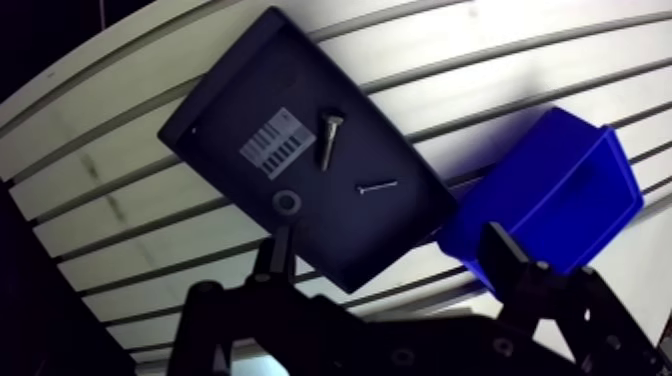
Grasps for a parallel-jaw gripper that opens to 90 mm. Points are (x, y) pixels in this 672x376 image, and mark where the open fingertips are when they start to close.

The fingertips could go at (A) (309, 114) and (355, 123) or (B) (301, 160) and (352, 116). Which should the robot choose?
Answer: A

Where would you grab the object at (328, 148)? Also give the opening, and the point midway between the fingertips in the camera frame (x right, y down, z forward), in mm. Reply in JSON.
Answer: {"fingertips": [[304, 132], [349, 145]], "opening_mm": 35, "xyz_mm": [4, -40, 287]}

